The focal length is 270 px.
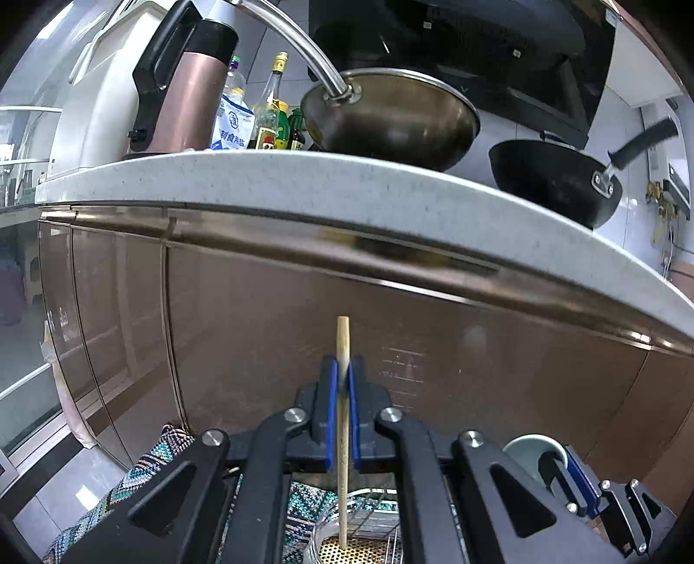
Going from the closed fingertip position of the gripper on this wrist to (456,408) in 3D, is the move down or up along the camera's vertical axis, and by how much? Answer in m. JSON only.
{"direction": "down", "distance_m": 0.068}

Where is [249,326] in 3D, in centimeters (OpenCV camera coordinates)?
(-7.9, 2.9, 21.1)

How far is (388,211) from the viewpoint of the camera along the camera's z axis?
0.164 meters

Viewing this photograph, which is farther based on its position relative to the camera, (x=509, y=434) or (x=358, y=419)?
(x=509, y=434)

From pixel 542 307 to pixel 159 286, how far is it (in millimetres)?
344

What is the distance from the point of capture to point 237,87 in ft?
1.494

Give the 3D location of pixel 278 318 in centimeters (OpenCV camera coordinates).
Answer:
(-5.1, 2.0, 20.4)

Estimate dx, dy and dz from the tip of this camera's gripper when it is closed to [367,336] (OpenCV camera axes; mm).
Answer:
(18, -2, 65)

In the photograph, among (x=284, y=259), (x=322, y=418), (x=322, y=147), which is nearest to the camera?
(x=322, y=418)

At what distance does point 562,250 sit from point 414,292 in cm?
12.2

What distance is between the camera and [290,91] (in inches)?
25.50

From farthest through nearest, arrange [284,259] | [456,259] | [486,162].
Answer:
[486,162] > [284,259] > [456,259]

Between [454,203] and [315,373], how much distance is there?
0.167 meters

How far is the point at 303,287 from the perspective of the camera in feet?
0.635

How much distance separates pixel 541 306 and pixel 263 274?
0.717 ft

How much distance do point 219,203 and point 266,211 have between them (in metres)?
0.041

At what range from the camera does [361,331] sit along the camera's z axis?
195 mm

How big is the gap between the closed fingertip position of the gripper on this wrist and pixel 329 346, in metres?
0.074

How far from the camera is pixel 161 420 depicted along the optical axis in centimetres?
28.7

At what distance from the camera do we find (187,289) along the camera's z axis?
0.214 metres

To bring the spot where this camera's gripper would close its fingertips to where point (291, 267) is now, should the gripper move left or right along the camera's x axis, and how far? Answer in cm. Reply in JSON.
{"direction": "left", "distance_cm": 3.8}

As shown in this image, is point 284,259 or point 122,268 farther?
point 122,268

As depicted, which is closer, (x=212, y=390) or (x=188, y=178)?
(x=188, y=178)

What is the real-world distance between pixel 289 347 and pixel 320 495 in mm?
197

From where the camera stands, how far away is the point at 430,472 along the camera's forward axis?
54 millimetres

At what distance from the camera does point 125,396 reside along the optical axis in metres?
0.296

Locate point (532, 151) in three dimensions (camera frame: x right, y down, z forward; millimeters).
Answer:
(318, -237, 318)
